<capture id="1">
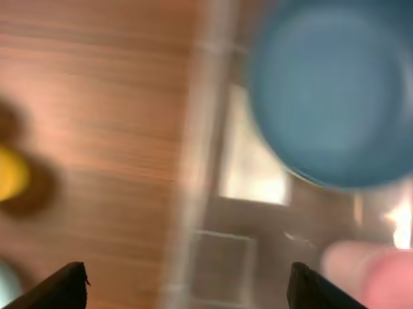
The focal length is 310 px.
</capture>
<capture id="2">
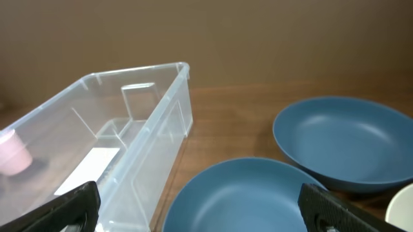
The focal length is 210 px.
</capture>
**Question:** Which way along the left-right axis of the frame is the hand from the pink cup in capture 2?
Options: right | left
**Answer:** right

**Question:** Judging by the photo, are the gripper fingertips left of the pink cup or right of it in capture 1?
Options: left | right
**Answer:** left

